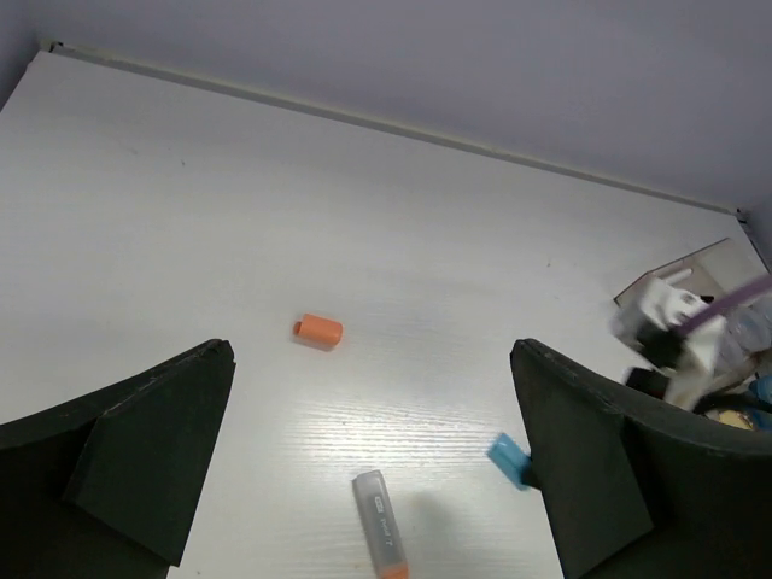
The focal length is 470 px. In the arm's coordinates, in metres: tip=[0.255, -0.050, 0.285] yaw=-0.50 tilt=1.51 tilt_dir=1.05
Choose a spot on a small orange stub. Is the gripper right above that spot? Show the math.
Small orange stub: pixel (315, 328)
Where the gripper would land: (275, 513)
Gap right in the image ~ 0.013 m
Gap up in the image ~ 0.159 m
Image right, in the arm's axes = (cos(yaw), sin(yaw)) = (cos(-0.50), sin(-0.50)) = (0.878, -0.479)
Image up, in the arm's axes = (-sin(yaw), cos(yaw)) = (0.479, 0.878)
Move = gap right * image right + gap up * image up = 0.013 * (0.878, -0.479) + 0.159 * (0.479, 0.878) = (0.088, 0.133) m
New position = tip + move = (0.255, -0.050) + (0.088, 0.133) = (0.343, 0.083) m
Length of the move = sqrt(0.088**2 + 0.133**2) = 0.159 m
Lined up (within 0.02 m)? 0.159 >= 0.02, so no
